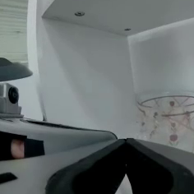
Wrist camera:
What is the depth value of the shelf at pixel (182, 62)?
(A) 238 mm
(B) 453 mm
(C) 125 mm
(D) 862 mm
A
Tell me the distance from the viewpoint to the spot at pixel (71, 95).
(A) 102 mm
(B) 211 mm
B
Depth of the spot at pixel (173, 59) from the viewer?
(A) 494 mm
(B) 129 mm
(C) 967 mm
(D) 253 mm
D
need distance the shelf at pixel (182, 62) to the spot at pixel (173, 59)
(A) 48 mm
(B) 24 mm
B
Estimate how far from the lens the spot at pixel (83, 132) is.
(A) 51 mm
(B) 100 mm
B
In this picture, how far from the camera is the spot at pixel (155, 92)?
(A) 754 mm
(B) 481 mm
(C) 196 mm
(D) 307 mm
D
Find the depth of the spot at pixel (32, 16).
(A) 764 mm
(B) 1141 mm
B
Kindly provide the distance between the spot at pixel (83, 132) and the spot at pixel (32, 16).
(A) 1521 mm
(B) 2207 mm
A
